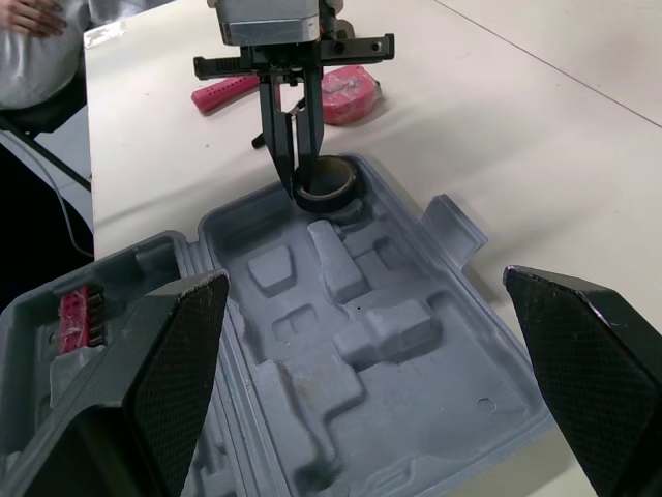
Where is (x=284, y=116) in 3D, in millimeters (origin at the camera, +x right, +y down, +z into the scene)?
(-27, -77, 234)

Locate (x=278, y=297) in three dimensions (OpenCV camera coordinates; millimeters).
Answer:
(-30, 28, 233)

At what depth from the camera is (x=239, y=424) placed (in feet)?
0.594

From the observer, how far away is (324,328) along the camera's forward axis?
21.5 centimetres

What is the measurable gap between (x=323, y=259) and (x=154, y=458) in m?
0.178

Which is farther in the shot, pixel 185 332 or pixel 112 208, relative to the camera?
pixel 112 208

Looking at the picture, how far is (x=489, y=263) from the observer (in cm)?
22.7

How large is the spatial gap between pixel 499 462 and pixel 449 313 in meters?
0.073

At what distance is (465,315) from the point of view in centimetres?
20.5

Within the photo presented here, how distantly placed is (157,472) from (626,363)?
2.92 inches

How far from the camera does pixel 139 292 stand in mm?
261

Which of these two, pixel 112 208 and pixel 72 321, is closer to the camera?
pixel 72 321

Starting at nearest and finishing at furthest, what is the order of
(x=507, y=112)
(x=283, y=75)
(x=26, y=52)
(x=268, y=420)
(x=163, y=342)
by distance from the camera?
(x=163, y=342) → (x=268, y=420) → (x=283, y=75) → (x=507, y=112) → (x=26, y=52)

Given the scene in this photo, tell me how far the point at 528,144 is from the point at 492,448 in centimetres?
20.8

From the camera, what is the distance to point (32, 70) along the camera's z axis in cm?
99.8

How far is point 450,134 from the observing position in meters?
0.303

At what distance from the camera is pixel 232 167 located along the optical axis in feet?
1.069

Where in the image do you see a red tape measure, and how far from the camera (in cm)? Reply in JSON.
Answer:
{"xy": [347, 93], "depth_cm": 33.1}
